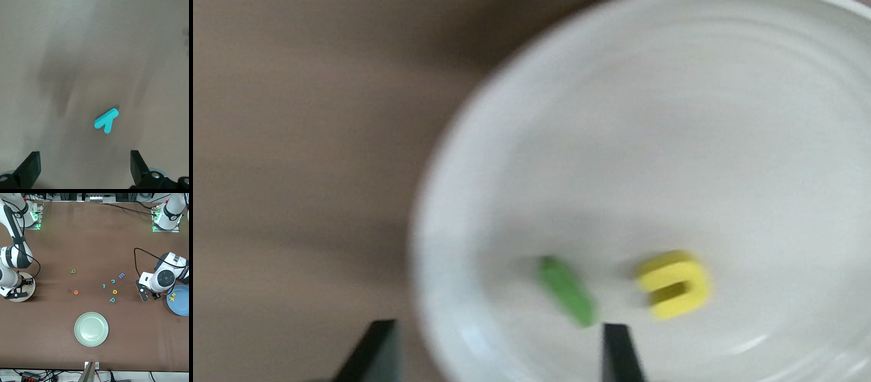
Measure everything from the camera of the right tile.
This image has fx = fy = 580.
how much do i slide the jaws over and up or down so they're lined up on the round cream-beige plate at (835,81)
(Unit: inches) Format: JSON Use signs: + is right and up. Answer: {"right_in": 4, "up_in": 3}
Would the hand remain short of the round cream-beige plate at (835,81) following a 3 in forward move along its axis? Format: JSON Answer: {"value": false}
